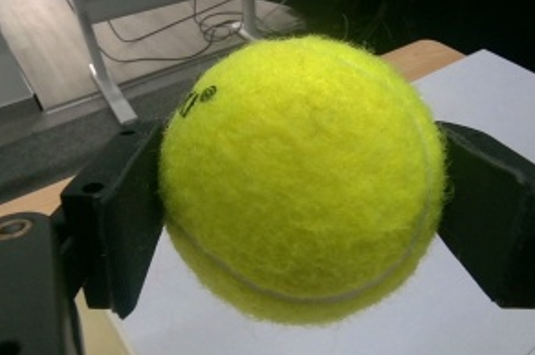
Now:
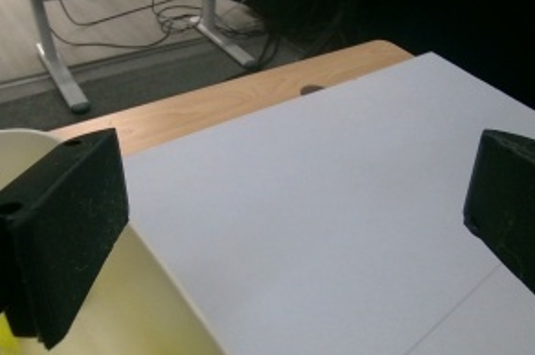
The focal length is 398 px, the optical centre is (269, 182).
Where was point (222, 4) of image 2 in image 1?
[263, 6]
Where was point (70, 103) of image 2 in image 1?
[121, 120]
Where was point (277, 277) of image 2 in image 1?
[310, 330]
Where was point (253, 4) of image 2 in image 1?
[294, 4]
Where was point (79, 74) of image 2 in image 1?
[129, 90]
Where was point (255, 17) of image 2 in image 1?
[296, 16]
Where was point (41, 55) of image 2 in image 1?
[93, 75]
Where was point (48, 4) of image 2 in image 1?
[97, 26]
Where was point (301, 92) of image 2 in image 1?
hidden
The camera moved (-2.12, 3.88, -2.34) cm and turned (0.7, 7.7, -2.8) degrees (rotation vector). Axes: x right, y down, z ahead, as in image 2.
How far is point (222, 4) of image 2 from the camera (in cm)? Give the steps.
Match in image 1: (263, 6)
Lens distortion: small
With the camera's turn undone = (263, 6) rotated by (-0.7, -7.7, 2.8) degrees = (218, 9)
Parallax in y = 9 − 4 = 5 px, too small to triangulate
Depth by eye ≈ 222.7 cm
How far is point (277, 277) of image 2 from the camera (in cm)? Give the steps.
Match in image 1: (310, 330)
Lens distortion: small
With the camera's turn undone = (310, 330) rotated by (-0.7, -7.7, 2.8) degrees = (249, 336)
Parallax in y = 336 − 277 = 59 px
Pixels from centre = 336 − 182 = 154 px
Depth = (focal length × move down − pixels from centre × move ahead) ÷ parallax = (398 × 3.88 − 154 × (-2.34)) ÷ 59 = (1544.24 − (-360.36)) ÷ 59 = 1904.6 ÷ 59 = 32.3 cm
